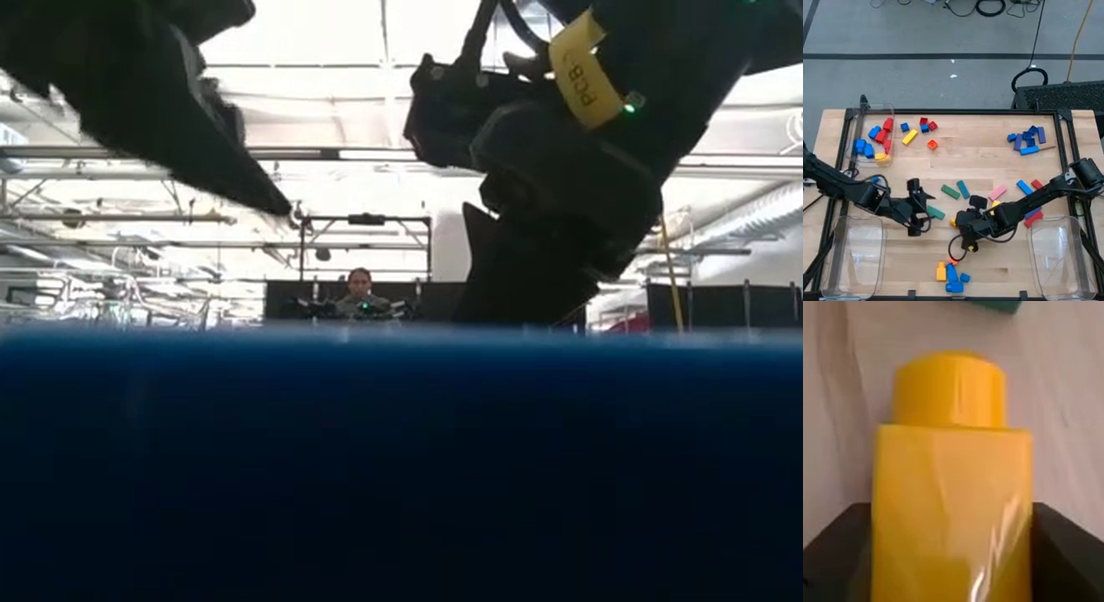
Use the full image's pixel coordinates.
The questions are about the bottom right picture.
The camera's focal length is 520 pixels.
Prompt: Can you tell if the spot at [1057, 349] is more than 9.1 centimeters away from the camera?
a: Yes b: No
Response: a

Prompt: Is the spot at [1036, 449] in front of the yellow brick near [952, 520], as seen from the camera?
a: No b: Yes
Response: a

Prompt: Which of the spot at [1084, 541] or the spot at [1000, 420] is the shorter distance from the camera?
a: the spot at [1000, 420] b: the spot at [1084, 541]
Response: b

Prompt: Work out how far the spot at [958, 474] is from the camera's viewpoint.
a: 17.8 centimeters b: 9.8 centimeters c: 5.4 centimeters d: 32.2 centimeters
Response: b

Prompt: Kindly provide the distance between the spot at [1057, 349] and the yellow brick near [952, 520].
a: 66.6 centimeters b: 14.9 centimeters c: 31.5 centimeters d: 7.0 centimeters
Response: d

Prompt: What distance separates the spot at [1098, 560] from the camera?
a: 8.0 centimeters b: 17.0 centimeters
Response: a

